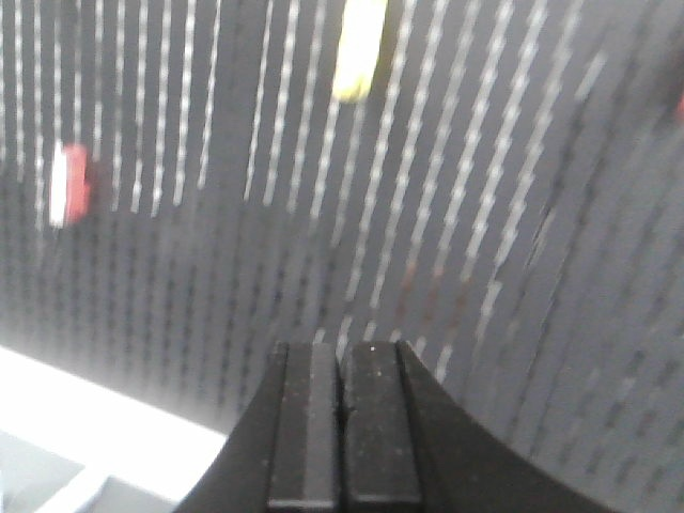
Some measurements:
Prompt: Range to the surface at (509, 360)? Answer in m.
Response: Maybe 0.306 m.

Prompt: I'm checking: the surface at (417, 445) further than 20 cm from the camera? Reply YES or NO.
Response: NO.

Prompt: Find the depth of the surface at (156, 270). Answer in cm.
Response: I'd estimate 37.3 cm.

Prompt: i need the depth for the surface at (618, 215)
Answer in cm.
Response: Close to 27.0 cm.

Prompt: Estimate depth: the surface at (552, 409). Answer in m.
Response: Roughly 0.306 m.

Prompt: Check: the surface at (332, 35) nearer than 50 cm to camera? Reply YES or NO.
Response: YES.

